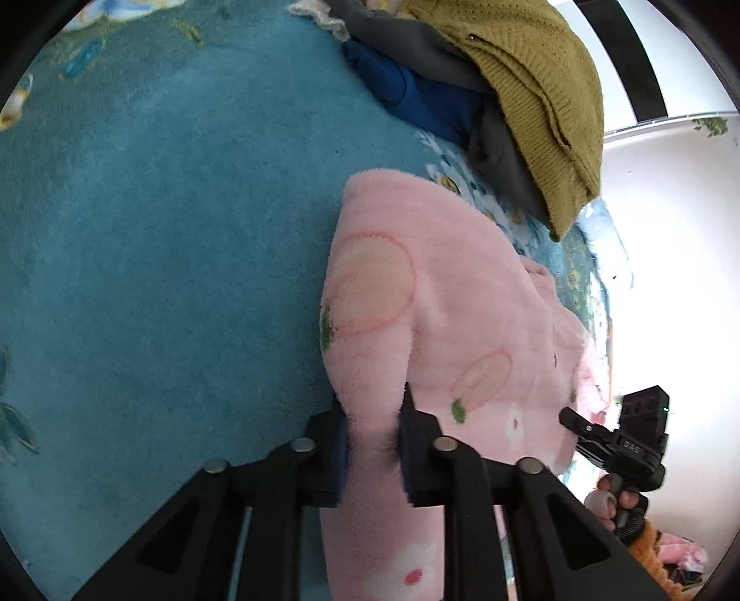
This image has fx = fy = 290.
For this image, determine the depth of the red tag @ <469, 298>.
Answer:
I'd need a view that shows the red tag, and this one doesn't.
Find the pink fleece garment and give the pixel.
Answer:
<462, 300>
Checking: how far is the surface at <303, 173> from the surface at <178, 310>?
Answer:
About 98 mm apart.
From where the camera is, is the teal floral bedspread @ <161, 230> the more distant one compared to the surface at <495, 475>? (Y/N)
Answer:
Y
